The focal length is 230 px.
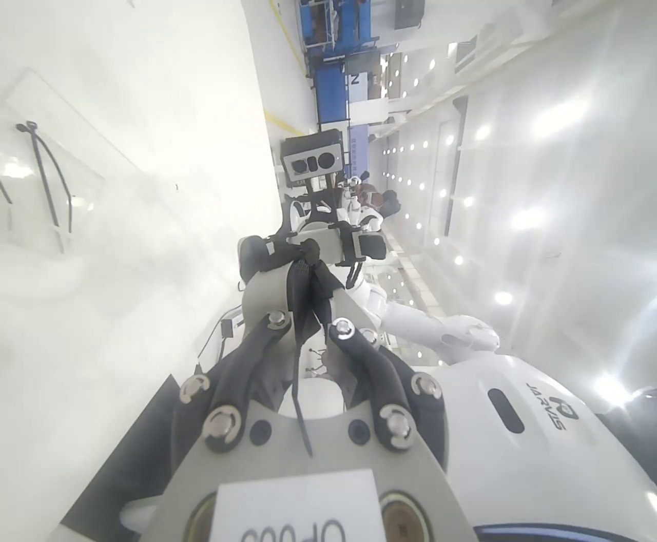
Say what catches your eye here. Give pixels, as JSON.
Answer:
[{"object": "looped black zip tie", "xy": [45, 178]}, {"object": "clear plastic sheet", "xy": [103, 170]}]

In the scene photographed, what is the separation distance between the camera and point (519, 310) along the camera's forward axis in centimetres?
425.2

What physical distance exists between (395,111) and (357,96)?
115.9 cm

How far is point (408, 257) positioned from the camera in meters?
6.581

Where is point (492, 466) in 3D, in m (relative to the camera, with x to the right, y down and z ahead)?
(0.250, 0.279, 0.324)

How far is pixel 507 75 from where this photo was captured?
4.029m

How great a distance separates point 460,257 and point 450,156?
239.2cm

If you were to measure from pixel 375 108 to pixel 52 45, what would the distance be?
6896mm

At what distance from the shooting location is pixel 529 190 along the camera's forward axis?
3.867 meters

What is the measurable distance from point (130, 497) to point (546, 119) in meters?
5.751

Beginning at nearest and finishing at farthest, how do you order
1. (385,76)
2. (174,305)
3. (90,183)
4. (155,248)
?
(90,183)
(155,248)
(174,305)
(385,76)

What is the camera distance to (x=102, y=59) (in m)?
0.238

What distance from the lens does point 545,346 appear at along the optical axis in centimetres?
391.0

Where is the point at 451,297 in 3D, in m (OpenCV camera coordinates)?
(3.269, 0.687, 5.508)

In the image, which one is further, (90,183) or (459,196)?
(459,196)

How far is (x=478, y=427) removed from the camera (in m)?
0.361

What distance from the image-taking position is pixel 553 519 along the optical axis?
284mm

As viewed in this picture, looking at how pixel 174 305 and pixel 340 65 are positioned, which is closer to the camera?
pixel 174 305
